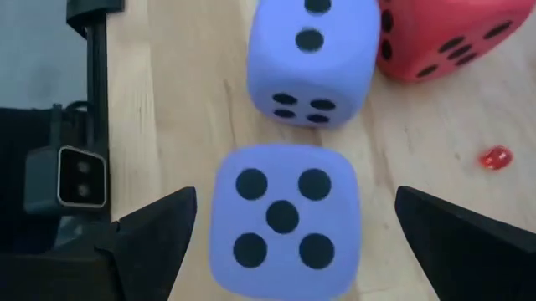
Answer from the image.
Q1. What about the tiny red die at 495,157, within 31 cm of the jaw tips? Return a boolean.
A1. True

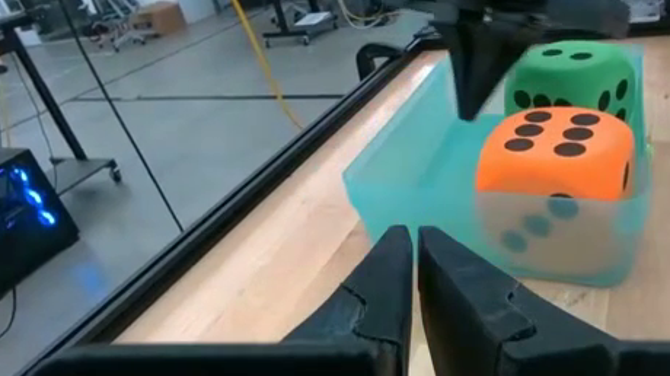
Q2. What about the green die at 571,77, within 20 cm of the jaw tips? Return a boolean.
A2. False

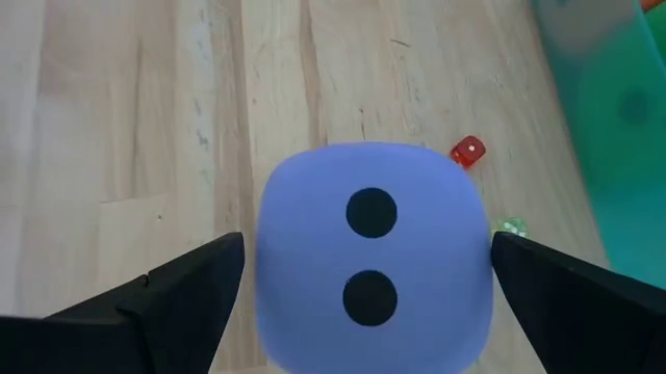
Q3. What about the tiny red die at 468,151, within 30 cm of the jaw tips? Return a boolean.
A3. True

